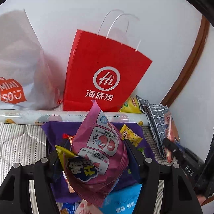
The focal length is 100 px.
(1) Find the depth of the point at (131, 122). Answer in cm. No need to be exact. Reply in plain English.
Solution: The camera is separated from the point at (131, 122) by 40 cm.
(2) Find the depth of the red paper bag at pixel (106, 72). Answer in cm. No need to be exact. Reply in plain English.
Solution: The camera is separated from the red paper bag at pixel (106, 72) by 28 cm.
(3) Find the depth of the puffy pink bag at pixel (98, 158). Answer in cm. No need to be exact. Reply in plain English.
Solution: The camera is separated from the puffy pink bag at pixel (98, 158) by 8 cm.
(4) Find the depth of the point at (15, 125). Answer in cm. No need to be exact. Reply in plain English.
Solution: The camera is separated from the point at (15, 125) by 21 cm.
